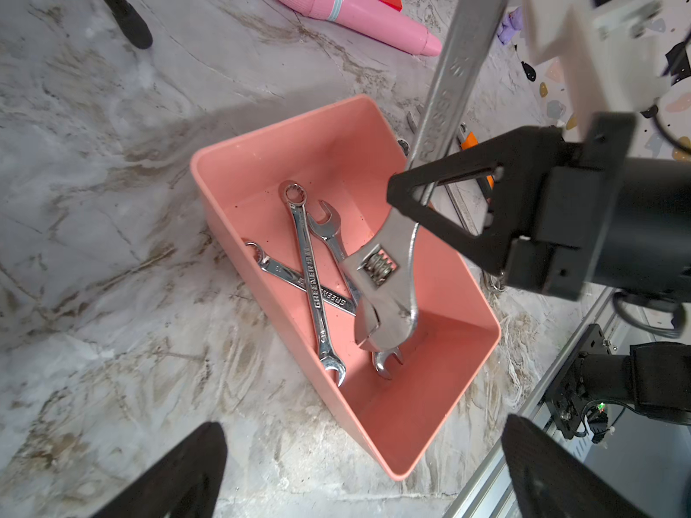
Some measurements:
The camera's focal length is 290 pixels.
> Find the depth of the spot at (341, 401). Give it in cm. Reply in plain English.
From the viewpoint of this photo, the spot at (341, 401) is 18cm away.
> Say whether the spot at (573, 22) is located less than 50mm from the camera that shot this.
Nope
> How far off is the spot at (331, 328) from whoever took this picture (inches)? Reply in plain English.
The spot at (331, 328) is at a depth of 11in.
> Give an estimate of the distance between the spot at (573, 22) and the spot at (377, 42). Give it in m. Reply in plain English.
The distance separating the spot at (573, 22) and the spot at (377, 42) is roughly 0.31m.
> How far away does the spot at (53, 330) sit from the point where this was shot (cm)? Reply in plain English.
Along the camera's viewing axis, the spot at (53, 330) is 19cm out.
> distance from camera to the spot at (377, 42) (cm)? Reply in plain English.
Seen from the camera, the spot at (377, 42) lies at a depth of 38cm.
